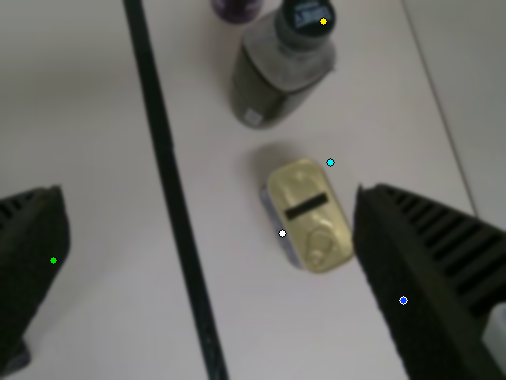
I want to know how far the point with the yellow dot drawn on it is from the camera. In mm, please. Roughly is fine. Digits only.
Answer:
280
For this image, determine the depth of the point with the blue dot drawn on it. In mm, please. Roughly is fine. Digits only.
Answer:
86
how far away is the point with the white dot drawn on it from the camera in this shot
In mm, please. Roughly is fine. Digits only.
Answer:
391
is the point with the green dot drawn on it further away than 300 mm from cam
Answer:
no
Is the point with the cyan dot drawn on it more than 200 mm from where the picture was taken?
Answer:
yes
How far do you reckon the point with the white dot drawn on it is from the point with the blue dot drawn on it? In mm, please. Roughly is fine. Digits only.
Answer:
306
